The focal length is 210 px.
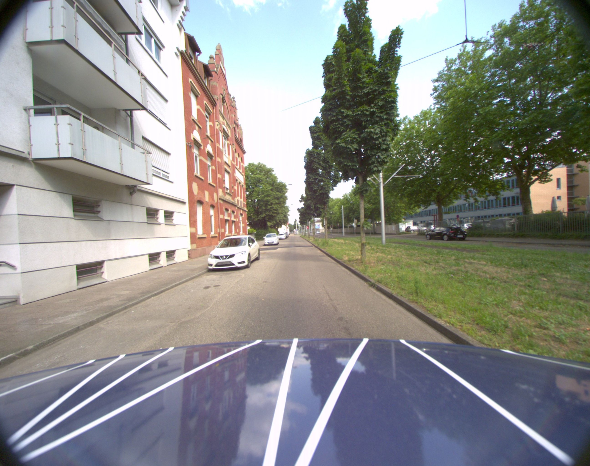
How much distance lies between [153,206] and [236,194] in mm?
13737

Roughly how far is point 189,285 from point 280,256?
7.54 m

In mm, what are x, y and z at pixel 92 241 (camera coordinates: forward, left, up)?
(6624, 6518, -206)

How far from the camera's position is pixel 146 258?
29.5ft

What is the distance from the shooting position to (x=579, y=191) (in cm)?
3807

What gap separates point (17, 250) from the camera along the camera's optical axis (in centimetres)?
483

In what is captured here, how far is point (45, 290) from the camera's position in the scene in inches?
210

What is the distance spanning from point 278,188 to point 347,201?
2197 cm

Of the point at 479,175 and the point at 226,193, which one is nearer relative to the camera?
the point at 226,193

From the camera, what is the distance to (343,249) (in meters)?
15.5

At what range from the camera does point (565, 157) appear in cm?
1834

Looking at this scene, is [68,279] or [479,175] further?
[479,175]

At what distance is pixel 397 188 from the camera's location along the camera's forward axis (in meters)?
34.1

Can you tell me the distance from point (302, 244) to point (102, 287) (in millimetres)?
20634

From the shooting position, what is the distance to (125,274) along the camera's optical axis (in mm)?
7833

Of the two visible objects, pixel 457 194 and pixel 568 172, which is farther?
pixel 568 172

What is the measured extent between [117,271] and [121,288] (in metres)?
1.12

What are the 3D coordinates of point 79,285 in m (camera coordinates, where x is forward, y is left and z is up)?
(6.32, 6.61, -1.54)

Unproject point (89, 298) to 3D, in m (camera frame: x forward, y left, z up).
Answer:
(5.77, 5.77, -1.76)

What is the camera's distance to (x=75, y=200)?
616 centimetres

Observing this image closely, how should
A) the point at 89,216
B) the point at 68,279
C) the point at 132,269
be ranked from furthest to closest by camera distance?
the point at 132,269
the point at 89,216
the point at 68,279

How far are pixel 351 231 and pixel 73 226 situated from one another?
70.7 metres

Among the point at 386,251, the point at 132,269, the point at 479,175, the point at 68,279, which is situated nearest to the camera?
the point at 68,279
